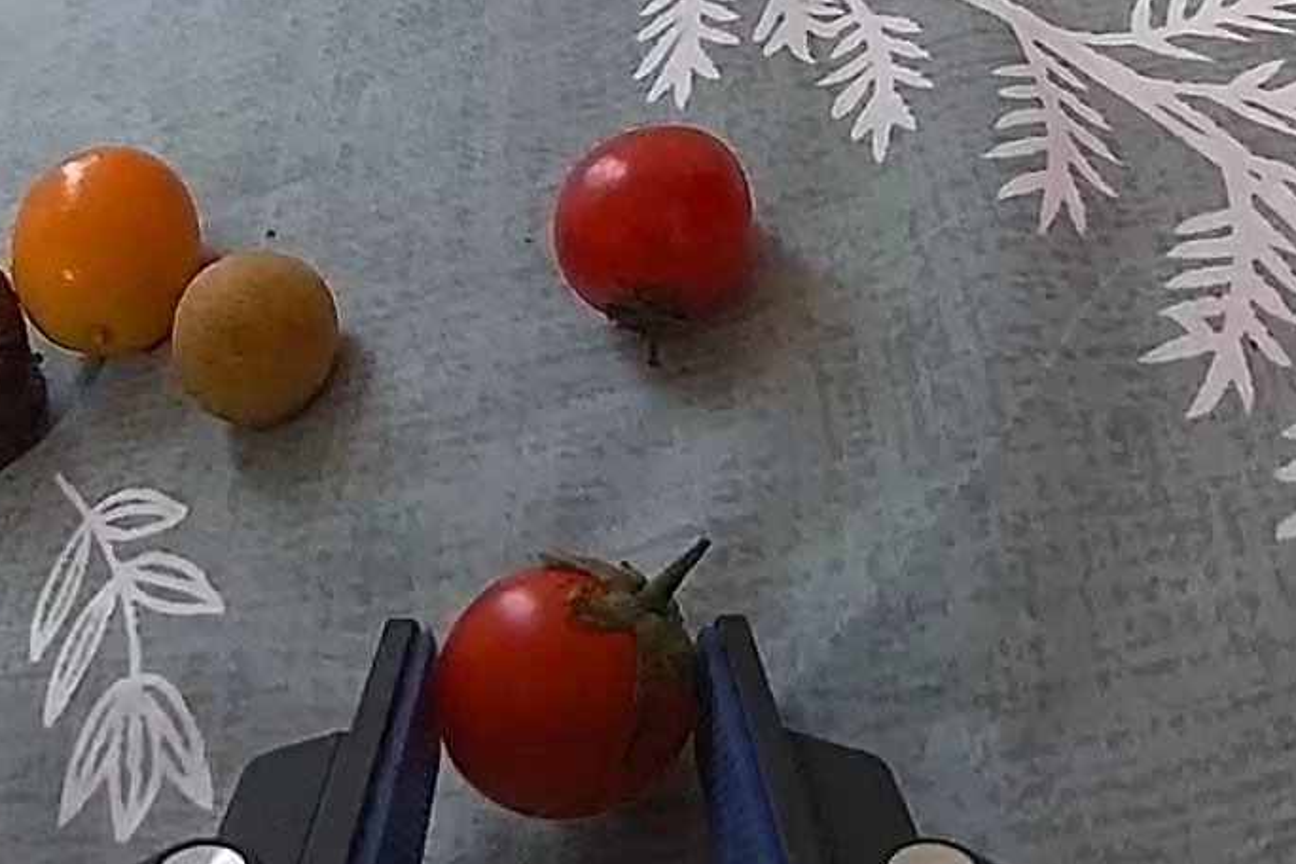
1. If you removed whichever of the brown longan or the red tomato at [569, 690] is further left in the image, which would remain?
the red tomato
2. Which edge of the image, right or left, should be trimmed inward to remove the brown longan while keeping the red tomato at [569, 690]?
left
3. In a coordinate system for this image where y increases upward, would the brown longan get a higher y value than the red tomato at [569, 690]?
yes
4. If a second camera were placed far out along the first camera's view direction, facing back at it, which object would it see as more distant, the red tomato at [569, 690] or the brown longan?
the red tomato
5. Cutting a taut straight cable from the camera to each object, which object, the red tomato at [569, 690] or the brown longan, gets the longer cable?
the brown longan
